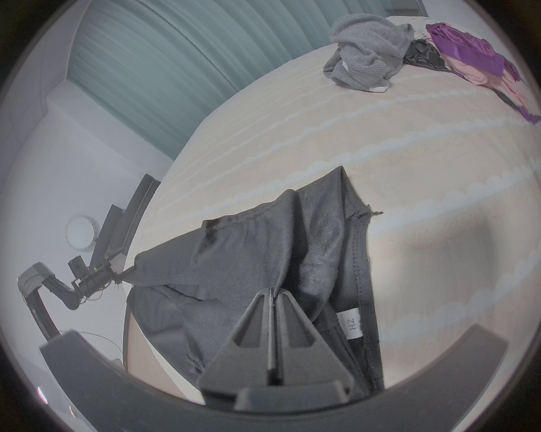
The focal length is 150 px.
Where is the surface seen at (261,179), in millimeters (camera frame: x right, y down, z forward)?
(-12, -49, 195)

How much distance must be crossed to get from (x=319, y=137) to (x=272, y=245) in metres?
0.149

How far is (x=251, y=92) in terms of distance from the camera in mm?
587

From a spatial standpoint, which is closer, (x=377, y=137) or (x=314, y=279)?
(x=314, y=279)

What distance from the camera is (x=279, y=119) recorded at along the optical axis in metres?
0.252

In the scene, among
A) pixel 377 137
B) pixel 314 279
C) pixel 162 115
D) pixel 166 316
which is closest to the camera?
pixel 314 279

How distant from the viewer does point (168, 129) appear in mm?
1586

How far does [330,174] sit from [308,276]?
0.291 feet

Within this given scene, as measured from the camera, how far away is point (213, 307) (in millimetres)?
134

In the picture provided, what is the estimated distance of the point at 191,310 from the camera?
144mm

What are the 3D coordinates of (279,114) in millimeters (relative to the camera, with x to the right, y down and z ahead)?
(19, -210, 264)

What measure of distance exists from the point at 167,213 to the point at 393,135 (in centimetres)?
52.6

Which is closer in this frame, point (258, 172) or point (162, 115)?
point (258, 172)

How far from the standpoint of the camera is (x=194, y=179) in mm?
367

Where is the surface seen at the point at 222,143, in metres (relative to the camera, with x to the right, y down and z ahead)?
(-0.133, -0.205, 0.372)

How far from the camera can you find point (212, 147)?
0.411 meters

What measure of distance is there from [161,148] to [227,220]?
268.5cm

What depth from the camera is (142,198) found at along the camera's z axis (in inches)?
65.75

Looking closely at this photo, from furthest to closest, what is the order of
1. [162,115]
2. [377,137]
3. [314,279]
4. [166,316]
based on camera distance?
[162,115], [166,316], [377,137], [314,279]

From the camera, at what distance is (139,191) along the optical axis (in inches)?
64.64

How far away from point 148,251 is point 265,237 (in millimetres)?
404

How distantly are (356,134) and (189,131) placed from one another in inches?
84.99
